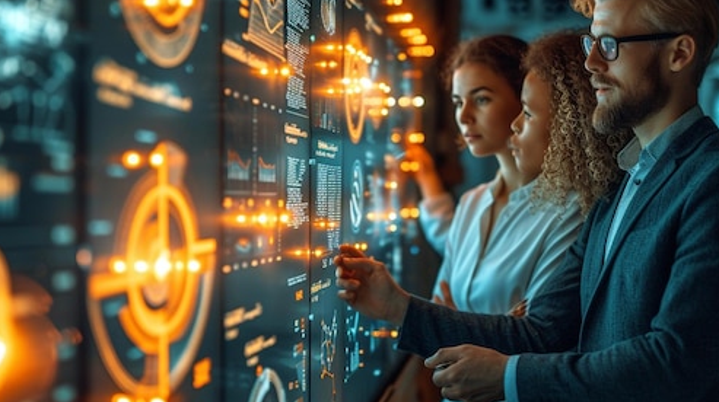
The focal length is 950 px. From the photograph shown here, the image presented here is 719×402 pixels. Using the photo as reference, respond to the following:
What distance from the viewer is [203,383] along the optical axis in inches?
46.2

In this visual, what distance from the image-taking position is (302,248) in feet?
5.58

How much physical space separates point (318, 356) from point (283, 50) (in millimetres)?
632

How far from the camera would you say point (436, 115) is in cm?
448

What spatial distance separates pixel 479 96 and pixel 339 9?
695 mm

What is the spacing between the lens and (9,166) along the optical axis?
0.73m

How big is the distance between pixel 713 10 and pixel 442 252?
167cm

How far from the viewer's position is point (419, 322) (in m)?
2.17

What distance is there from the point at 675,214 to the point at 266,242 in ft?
2.44

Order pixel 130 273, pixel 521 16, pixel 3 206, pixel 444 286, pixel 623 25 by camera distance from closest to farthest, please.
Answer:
pixel 3 206 → pixel 130 273 → pixel 623 25 → pixel 444 286 → pixel 521 16

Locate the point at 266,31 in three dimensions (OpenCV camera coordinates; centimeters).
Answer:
(-14, -26, 144)

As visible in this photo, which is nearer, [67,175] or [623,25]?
[67,175]

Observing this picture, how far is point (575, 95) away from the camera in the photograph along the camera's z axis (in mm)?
2339

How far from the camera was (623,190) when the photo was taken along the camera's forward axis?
2003 millimetres

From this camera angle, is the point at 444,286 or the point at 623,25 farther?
the point at 444,286

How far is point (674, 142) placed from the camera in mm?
1804

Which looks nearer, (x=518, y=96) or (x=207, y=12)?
(x=207, y=12)

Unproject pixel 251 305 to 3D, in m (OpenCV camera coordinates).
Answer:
(-0.15, 0.15, 1.37)

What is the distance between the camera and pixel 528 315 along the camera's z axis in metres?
2.23

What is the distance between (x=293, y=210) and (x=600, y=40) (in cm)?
76

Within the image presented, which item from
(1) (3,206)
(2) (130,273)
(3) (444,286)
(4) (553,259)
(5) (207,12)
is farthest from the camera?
(3) (444,286)

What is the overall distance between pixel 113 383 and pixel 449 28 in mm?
3951

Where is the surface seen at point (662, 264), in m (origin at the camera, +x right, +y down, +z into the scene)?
(0.55, 0.11, 1.70)
